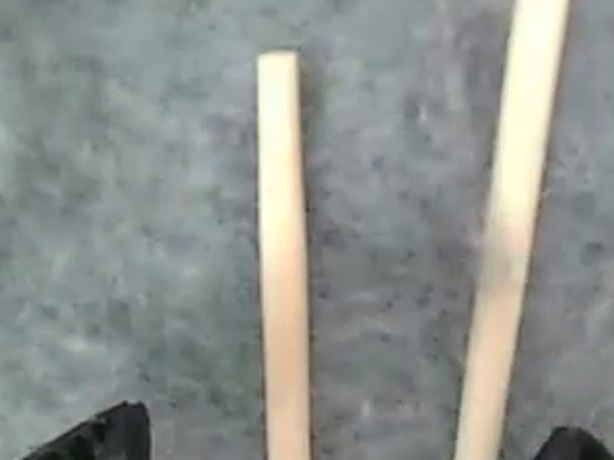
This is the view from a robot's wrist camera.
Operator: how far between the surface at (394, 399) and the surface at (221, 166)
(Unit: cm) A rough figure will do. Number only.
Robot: 4
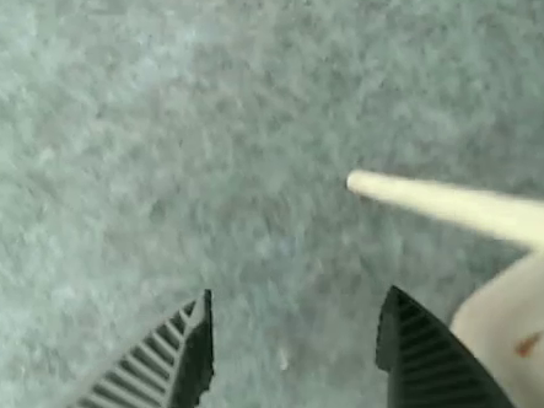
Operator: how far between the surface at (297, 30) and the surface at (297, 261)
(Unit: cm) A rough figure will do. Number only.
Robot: 6
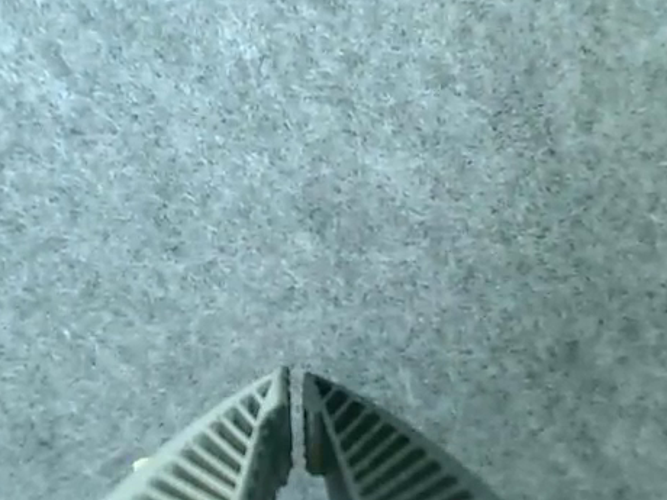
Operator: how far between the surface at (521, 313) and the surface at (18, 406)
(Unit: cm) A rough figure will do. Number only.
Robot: 12
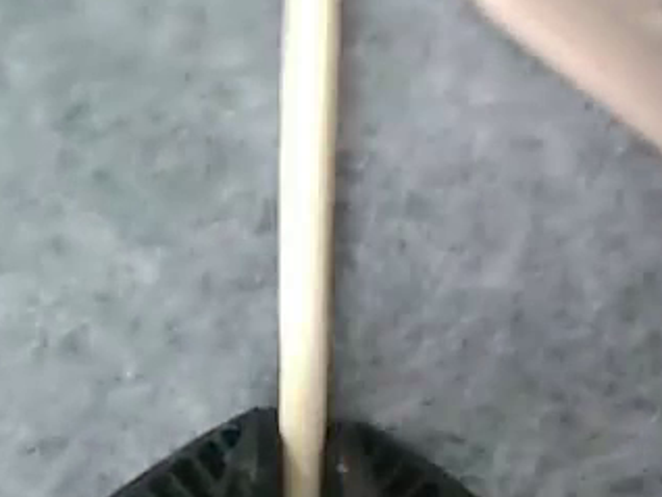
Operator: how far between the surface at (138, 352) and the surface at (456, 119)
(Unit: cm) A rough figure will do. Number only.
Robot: 5
